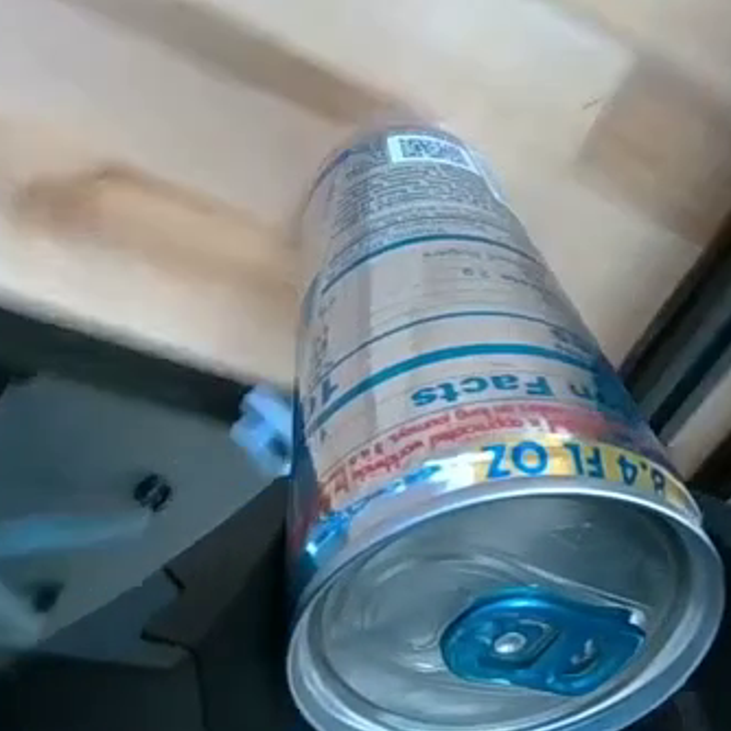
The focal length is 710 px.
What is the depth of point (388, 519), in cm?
6.7
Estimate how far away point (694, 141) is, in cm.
18.6
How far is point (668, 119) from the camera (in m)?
0.181
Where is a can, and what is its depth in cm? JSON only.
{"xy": [506, 574], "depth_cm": 7.6}
